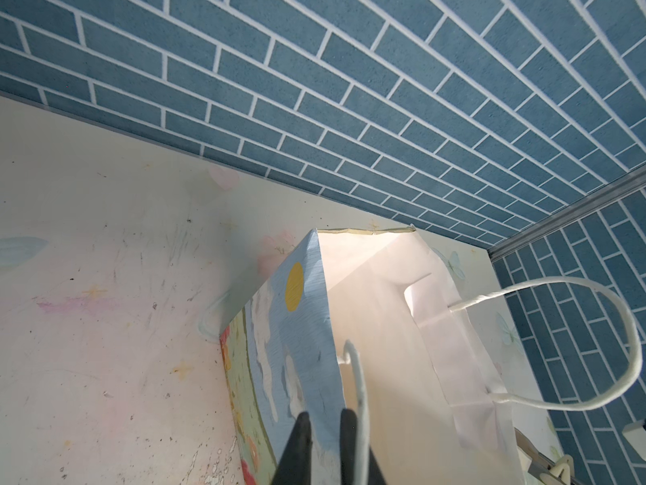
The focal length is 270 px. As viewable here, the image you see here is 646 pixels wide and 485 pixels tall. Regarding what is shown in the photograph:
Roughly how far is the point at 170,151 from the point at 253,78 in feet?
0.595

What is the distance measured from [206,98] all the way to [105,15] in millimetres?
130

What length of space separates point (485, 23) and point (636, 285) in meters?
0.664

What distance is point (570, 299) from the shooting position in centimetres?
71.1

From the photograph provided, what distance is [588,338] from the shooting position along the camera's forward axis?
2.180 feet

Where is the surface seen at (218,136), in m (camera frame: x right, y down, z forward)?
(-0.183, -0.171, 0.494)

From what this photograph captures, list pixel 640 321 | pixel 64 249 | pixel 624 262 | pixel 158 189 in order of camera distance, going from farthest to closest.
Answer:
pixel 624 262 > pixel 640 321 > pixel 158 189 > pixel 64 249

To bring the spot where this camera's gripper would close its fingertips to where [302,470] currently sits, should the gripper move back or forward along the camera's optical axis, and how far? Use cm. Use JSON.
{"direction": "back", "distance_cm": 2.6}

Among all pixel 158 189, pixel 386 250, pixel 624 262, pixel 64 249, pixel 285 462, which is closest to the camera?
pixel 285 462

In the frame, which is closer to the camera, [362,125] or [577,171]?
[362,125]

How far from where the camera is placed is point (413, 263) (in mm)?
205

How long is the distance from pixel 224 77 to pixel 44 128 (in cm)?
25.4

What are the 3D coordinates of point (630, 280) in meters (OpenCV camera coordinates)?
(0.719, 0.083, 0.624)

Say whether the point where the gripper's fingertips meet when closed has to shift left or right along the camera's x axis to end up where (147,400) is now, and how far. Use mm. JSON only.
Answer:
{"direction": "left", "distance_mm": 198}

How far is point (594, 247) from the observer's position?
68.8 centimetres

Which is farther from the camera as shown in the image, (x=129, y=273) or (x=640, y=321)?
(x=640, y=321)

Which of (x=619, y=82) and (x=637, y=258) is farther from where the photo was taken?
(x=637, y=258)

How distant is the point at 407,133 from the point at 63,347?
57.5 centimetres

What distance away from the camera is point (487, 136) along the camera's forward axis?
539mm

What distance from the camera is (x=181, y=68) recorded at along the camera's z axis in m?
0.405

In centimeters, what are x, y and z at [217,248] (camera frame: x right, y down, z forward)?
(-16.5, 1.1, 42.7)

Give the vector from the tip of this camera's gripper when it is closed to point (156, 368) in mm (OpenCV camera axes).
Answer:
(-197, 82, 226)

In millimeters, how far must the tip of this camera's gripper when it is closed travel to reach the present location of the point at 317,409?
4

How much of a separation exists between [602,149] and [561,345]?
0.457 meters

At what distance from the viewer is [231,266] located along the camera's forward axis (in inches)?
16.65

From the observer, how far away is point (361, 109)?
0.477 metres

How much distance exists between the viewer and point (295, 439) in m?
0.076
